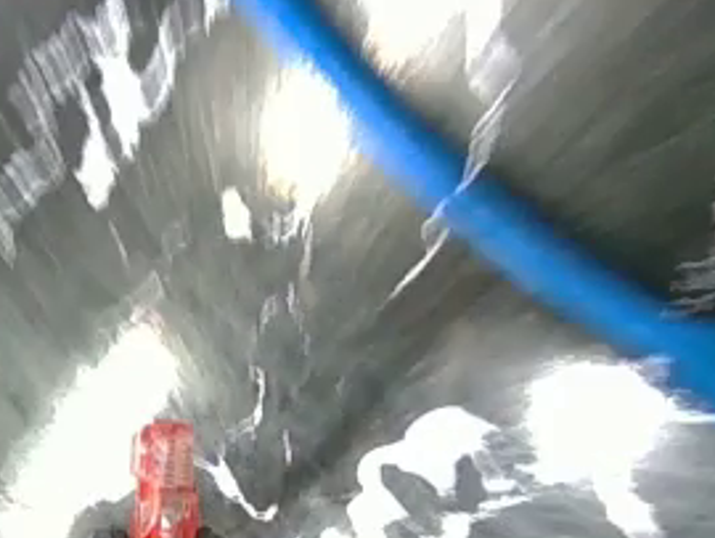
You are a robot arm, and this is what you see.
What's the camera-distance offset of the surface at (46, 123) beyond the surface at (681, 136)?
0.054 m.
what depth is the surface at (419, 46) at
0.176 m.
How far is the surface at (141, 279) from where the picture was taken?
0.216 m.
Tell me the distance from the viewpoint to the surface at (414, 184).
0.183 m.
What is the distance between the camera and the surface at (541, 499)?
0.188 m.
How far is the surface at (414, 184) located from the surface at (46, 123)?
0.083 m.
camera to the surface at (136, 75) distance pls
0.202 m.
